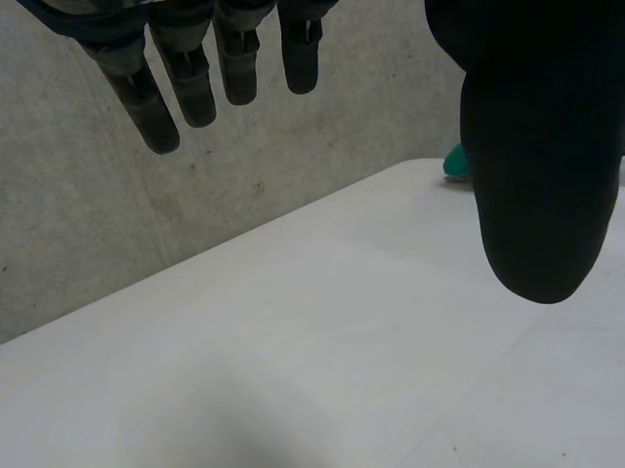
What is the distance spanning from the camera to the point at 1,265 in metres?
0.54

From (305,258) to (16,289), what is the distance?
1.386ft

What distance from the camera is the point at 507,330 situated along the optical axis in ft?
1.07

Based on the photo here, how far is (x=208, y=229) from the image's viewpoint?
712 millimetres

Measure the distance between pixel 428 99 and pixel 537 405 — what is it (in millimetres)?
915

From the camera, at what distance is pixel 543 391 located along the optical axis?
0.853 ft

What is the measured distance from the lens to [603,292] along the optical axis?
339mm

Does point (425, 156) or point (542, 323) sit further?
point (425, 156)

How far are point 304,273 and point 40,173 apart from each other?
407mm

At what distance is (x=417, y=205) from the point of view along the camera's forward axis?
2.140 ft

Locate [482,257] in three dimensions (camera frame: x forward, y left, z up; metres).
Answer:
(0.442, -0.196, -0.024)

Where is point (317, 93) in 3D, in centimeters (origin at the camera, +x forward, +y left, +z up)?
(80.4, -0.9, 30.4)

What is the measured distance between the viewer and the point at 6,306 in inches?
21.61

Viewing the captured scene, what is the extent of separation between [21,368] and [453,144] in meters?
1.09

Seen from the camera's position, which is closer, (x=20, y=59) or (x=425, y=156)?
(x=20, y=59)

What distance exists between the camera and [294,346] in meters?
0.37

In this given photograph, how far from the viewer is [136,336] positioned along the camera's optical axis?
1.539 ft

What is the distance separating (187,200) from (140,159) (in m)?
0.10

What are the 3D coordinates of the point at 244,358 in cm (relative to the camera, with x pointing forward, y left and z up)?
(37.5, 6.8, -11.9)

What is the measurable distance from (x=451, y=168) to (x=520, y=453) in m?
0.56

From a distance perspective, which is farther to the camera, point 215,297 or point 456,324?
point 215,297

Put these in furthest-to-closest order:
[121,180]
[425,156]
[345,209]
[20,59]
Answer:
[425,156], [345,209], [121,180], [20,59]

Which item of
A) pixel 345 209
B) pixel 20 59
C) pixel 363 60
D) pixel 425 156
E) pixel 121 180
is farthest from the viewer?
pixel 425 156
